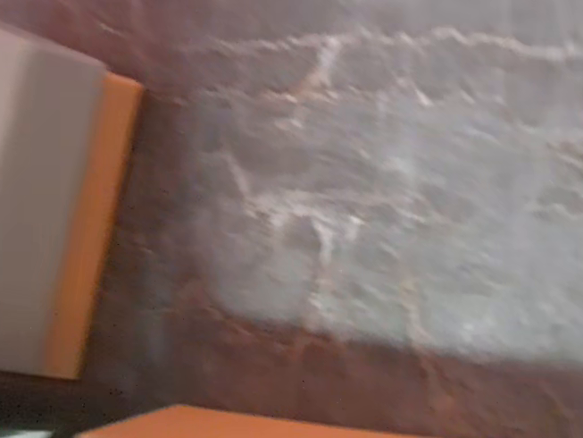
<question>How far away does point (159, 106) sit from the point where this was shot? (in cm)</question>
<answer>14.5cm</answer>
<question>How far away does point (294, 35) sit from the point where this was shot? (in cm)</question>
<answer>12.5cm</answer>
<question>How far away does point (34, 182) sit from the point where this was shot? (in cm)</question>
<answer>13.1cm</answer>
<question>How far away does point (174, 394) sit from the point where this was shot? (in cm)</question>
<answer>14.1cm</answer>
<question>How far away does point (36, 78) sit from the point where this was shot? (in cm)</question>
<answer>12.4cm</answer>
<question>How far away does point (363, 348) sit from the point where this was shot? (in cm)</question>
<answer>11.4cm</answer>
